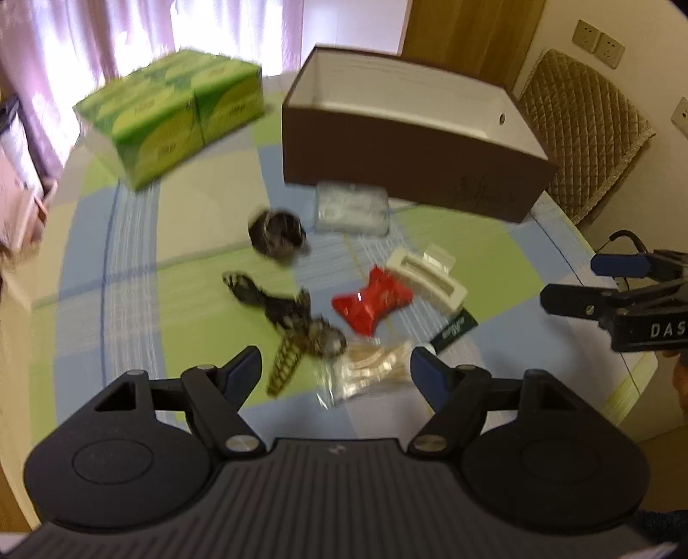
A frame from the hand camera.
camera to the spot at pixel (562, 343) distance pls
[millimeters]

About 305 millimeters.

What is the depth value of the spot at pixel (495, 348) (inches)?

About 11.8 inches.

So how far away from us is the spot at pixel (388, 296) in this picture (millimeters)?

About 294 millimeters.

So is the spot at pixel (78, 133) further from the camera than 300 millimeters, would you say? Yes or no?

Yes.

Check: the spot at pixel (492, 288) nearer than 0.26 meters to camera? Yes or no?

No.

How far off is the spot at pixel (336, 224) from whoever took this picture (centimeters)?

About 35.2 centimeters.

